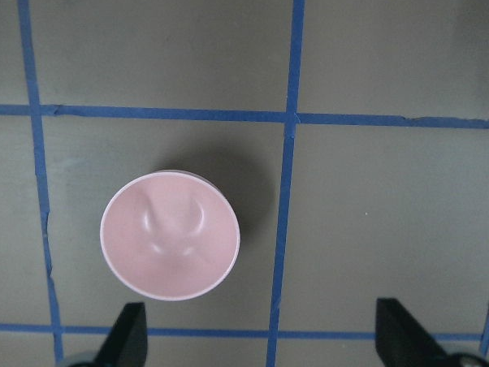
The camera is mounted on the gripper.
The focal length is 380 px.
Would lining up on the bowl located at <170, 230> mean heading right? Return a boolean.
false

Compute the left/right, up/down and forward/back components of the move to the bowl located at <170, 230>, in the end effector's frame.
2.9 inches left, 0.9 inches down and 8.4 inches forward

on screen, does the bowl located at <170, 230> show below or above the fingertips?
above

